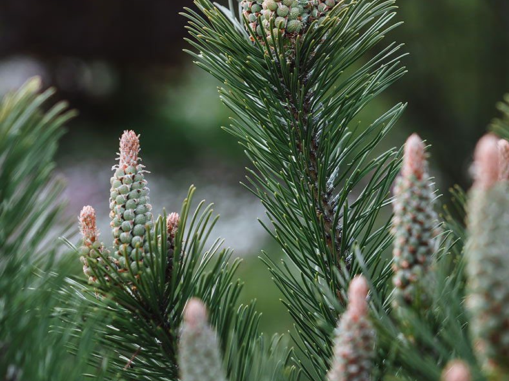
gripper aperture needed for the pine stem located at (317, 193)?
0.6 cm
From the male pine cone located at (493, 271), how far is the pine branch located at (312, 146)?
10.8 cm
